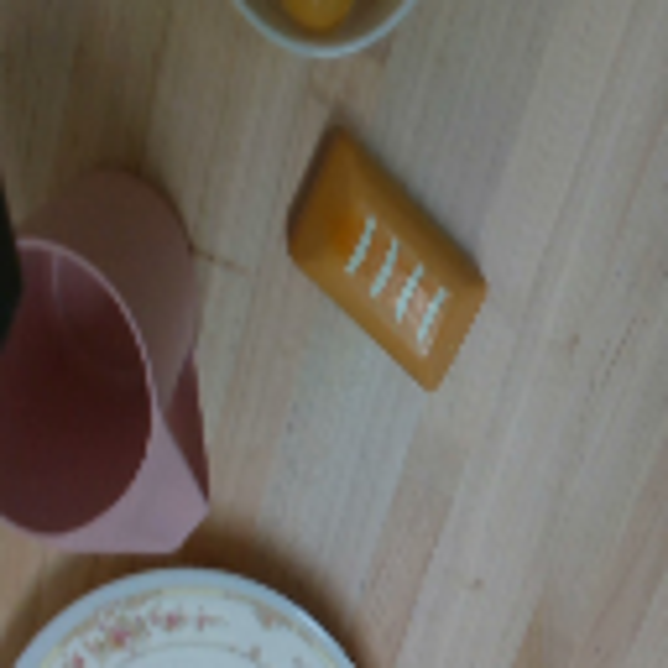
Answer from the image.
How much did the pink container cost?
Can't tell from a photo
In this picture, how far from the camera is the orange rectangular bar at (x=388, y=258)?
0.307 m
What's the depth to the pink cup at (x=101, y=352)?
0.333 m
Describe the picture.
A wooden surface holds a pink container, an orange-brown bar with pale markings, a floral plate and part of a bowl.
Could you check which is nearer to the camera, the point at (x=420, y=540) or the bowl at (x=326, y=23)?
the bowl at (x=326, y=23)
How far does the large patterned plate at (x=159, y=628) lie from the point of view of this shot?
0.357 m
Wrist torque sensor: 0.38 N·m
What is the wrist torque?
0.38 N·m
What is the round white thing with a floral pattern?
A plate
